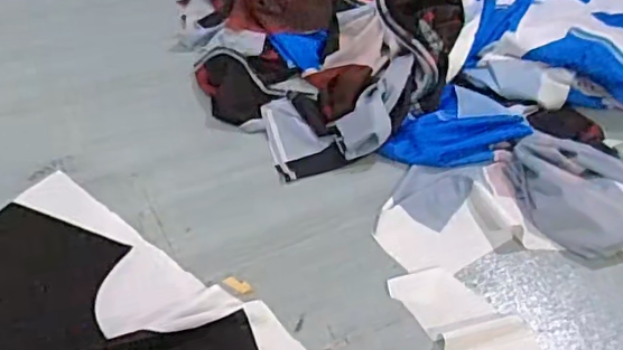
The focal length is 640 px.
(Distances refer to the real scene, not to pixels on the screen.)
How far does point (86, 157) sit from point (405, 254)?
0.399m

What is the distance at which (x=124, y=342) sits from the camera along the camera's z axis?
0.587 m

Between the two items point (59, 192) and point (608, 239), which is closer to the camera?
point (608, 239)

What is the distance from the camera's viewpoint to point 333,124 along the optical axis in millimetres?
789

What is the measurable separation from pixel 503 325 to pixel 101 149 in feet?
1.703

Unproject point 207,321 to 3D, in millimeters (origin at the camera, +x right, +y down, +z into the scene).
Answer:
(-92, 134, 595)

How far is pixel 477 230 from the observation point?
0.673m

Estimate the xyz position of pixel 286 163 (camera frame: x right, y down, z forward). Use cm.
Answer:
(-2.7, -1.3, 76.2)

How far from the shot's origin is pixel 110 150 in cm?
80.9

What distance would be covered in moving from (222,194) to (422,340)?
281 mm

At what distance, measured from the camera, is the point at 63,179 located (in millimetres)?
760

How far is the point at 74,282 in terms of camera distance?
0.648 meters

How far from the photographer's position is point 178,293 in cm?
62.4

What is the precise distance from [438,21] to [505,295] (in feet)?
1.405

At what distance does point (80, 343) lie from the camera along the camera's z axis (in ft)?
1.942

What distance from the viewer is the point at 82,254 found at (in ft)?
2.206

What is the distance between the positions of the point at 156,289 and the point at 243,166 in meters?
0.188

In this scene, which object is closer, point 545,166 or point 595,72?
point 545,166

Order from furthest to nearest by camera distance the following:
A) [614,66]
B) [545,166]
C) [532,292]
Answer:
[614,66], [545,166], [532,292]

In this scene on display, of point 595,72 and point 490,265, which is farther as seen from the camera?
point 595,72

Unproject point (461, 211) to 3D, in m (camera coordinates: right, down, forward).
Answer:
(0.167, 0.041, 0.695)

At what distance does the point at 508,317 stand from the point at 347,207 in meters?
0.213

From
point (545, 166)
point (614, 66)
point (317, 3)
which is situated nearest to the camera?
point (545, 166)
